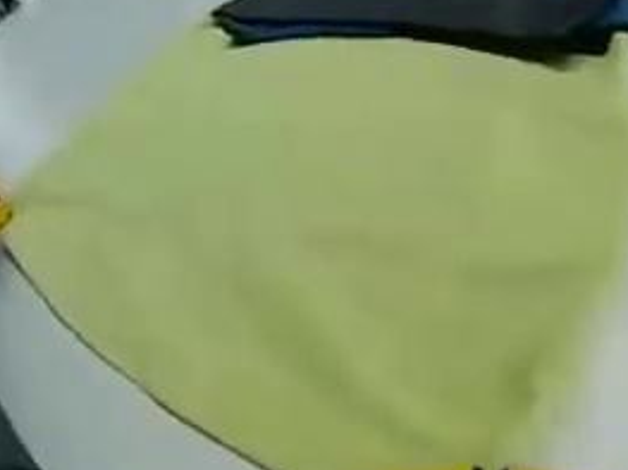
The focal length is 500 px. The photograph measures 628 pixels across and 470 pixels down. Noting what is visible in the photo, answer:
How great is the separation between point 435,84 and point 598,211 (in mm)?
112

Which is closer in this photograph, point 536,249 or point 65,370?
point 536,249

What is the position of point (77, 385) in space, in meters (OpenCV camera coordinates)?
(-0.114, 0.066, 0.207)

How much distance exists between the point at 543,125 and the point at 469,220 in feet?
0.20

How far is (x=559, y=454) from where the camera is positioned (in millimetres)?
115

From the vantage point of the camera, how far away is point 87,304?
232 millimetres

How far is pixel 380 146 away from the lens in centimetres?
22.2

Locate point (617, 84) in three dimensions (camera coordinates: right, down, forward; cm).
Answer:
(13.6, -7.2, 19.4)

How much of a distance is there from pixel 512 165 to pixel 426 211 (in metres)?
0.04

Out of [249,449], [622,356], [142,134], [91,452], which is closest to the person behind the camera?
[622,356]

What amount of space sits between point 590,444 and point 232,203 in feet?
0.58

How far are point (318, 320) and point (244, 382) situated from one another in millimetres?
34

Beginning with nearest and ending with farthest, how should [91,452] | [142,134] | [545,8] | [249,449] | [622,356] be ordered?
[622,356] → [249,449] → [91,452] → [545,8] → [142,134]

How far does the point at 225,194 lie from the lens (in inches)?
9.35

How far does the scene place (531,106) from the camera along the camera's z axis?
0.20 metres

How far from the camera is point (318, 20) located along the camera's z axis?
1.063 feet

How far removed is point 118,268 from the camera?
0.23 metres

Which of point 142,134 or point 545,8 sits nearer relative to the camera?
point 545,8

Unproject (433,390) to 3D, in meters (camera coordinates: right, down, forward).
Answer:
(0.033, 0.045, 0.137)

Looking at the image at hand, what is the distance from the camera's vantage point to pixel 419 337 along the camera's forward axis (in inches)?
5.91

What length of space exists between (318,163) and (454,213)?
2.90 inches

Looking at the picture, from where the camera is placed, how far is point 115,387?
0.645 ft

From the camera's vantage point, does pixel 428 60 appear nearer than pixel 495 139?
No
